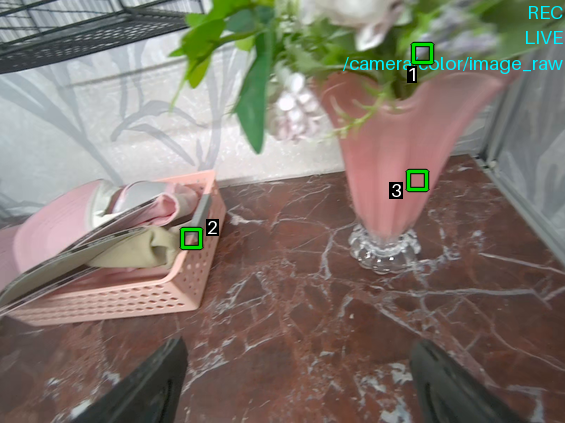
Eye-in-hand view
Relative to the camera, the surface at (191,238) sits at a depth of 31.6 centimeters.
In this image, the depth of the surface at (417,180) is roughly 20.4 centimeters.
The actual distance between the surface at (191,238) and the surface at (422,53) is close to 29.6 centimeters.
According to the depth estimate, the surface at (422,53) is 9.8 centimeters from the camera.
